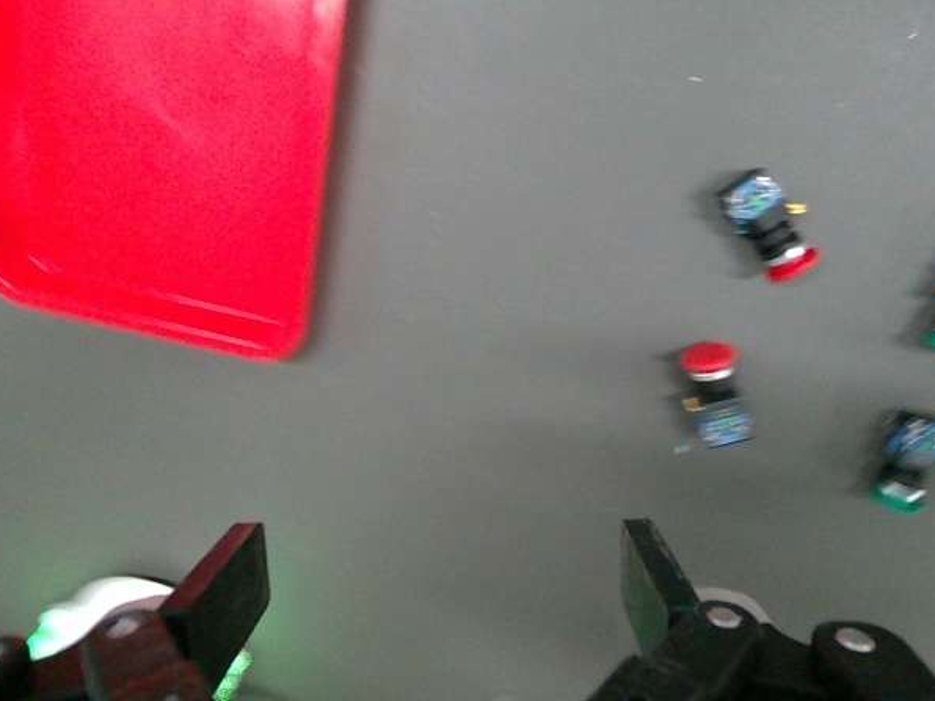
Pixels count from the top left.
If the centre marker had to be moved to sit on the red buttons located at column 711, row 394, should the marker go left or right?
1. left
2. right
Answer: 2
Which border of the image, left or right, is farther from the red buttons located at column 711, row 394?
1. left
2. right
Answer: 1
